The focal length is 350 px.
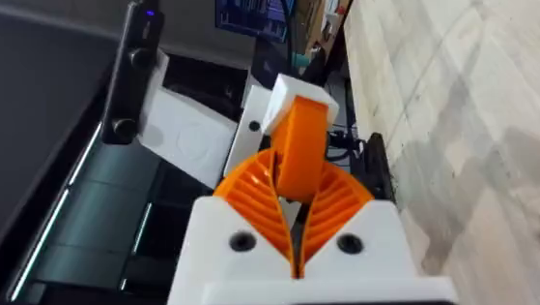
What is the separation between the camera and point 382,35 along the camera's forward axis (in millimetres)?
586

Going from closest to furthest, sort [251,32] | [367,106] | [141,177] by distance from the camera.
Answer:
[367,106] < [251,32] < [141,177]

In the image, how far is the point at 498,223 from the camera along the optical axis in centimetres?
24.6

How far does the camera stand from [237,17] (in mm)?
1638

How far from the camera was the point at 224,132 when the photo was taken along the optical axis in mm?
294

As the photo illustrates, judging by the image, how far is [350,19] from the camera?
842 millimetres

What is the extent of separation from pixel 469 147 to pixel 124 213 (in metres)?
3.756

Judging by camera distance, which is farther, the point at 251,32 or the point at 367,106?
the point at 251,32

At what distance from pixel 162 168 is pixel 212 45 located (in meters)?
1.459

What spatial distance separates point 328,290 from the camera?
0.353ft

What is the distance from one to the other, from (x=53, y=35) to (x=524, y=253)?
3.893 meters

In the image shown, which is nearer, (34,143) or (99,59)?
(34,143)

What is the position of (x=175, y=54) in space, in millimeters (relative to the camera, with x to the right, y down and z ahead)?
(-991, -1028, 3744)

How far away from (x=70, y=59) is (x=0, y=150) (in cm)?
105.0

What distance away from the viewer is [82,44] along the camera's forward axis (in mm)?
3333

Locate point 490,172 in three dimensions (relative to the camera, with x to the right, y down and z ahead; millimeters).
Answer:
(170, 16, 264)

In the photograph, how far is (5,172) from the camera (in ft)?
8.017

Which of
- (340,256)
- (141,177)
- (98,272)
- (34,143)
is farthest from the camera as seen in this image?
(141,177)

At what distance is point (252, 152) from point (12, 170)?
2795 millimetres

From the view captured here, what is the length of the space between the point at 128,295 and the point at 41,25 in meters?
2.808

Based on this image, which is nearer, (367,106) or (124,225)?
(367,106)

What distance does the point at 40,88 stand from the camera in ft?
9.578

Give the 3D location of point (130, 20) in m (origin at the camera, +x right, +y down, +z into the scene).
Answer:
(-0.112, -0.107, 0.290)
